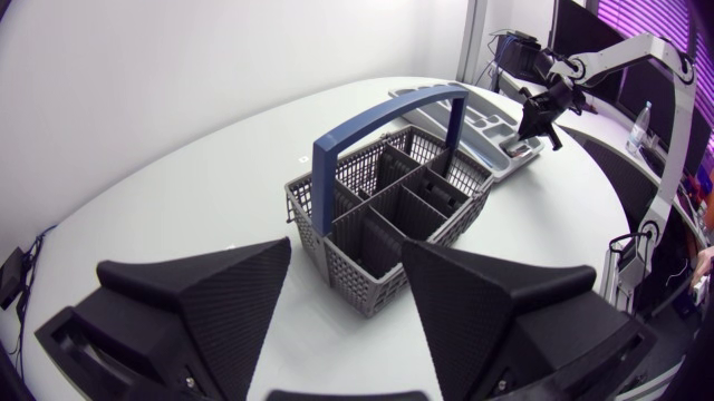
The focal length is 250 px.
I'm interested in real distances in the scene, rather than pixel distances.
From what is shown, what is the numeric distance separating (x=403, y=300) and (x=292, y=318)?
0.138 meters

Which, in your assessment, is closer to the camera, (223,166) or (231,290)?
(231,290)

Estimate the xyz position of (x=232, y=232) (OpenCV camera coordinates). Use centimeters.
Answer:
(-17.8, 7.9, 36.3)

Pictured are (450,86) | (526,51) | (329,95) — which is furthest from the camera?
(526,51)

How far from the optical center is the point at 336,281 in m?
0.265

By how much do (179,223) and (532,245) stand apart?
2.000ft

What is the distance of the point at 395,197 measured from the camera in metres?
0.287

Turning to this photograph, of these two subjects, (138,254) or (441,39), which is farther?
(441,39)

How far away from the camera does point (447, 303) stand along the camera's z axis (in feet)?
0.210

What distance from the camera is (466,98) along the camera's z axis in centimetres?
26.9

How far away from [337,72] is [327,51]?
3.50 inches

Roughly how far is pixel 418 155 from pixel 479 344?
35.0 cm

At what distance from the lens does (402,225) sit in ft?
0.996

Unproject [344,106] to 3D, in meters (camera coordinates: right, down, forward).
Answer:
(-0.006, -0.208, 0.674)

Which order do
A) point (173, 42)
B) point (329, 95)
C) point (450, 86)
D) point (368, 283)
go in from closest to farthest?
point (368, 283) < point (450, 86) < point (173, 42) < point (329, 95)

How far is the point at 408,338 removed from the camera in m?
0.250

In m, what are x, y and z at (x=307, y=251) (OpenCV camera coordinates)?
(-0.052, 0.091, 0.321)

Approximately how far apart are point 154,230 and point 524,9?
2.521m

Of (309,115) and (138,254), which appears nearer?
(138,254)

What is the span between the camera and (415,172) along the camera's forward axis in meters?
0.289

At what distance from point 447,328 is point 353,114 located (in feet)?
2.017

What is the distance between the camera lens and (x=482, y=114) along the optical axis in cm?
66.3

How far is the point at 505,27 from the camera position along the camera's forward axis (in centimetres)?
145.7
